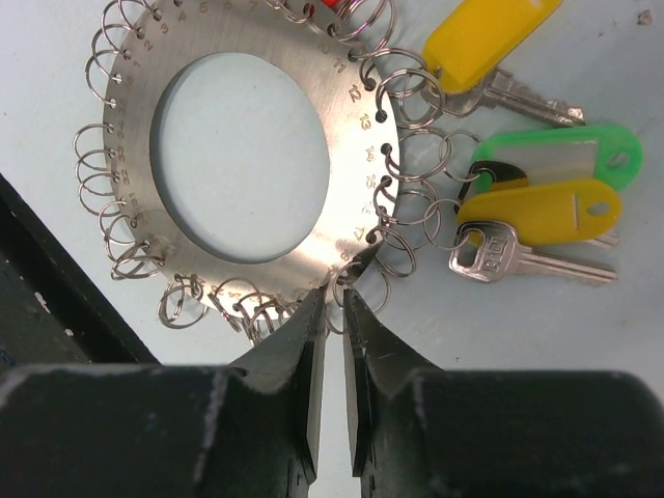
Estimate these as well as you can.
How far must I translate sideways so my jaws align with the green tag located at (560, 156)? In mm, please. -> It's 72 millimetres to the right.
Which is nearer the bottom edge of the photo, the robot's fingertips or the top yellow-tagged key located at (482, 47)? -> The robot's fingertips are nearer the bottom of the photo than the top yellow-tagged key located at (482, 47).
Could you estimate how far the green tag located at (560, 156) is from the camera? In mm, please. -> Roughly 128 millimetres.
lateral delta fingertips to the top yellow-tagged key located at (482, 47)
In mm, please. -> Roughly 47 millimetres to the right for the top yellow-tagged key located at (482, 47).
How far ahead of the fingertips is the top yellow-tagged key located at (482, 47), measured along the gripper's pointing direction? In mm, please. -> I'd say 49 millimetres.
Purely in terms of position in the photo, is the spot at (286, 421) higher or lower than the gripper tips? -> The spot at (286, 421) is lower in the photo.
